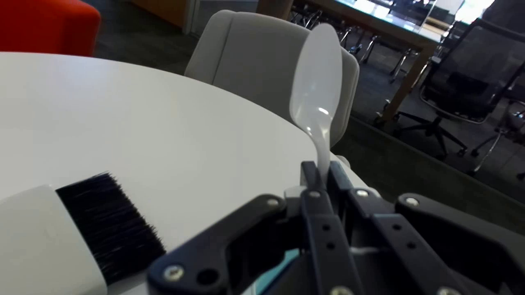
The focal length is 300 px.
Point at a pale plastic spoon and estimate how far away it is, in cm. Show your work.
Position in the image: (316, 88)
Edge pixels: (291, 98), (337, 105)
Apparent size = sqrt((337 - 291)**2 + (105 - 98)**2) = 47 px
Real size ~ 2.7 cm
Distance = focal length * real size / apparent size = 300 * 2.7 / 47 = 17.2 cm
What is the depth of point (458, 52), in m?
2.44
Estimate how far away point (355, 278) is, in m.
0.07
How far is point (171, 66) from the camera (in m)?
2.80
